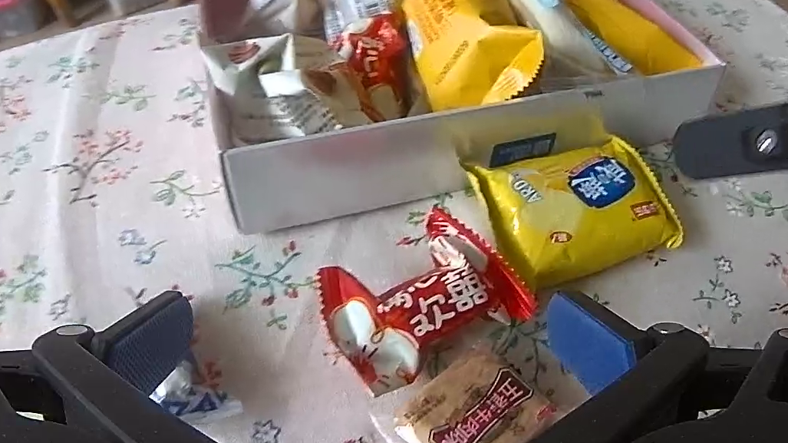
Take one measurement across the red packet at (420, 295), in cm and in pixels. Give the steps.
Real size ≈ 6.1 cm
Edges: (334, 343), (497, 253)
Apparent size = √((497 − 334)² + (343 − 253)²) = 186 px
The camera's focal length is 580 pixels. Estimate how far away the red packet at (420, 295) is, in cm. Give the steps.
Distance = focal length × real size ÷ apparent size = 580 × 6.1 ÷ 186 = 19.0 cm
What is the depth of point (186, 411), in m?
0.162
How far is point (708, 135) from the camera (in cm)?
14.6
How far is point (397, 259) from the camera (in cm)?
22.3
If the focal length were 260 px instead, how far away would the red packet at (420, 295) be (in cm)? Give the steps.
Distance = focal length × real size ÷ apparent size = 260 × 6.1 ÷ 186 = 8.5 cm
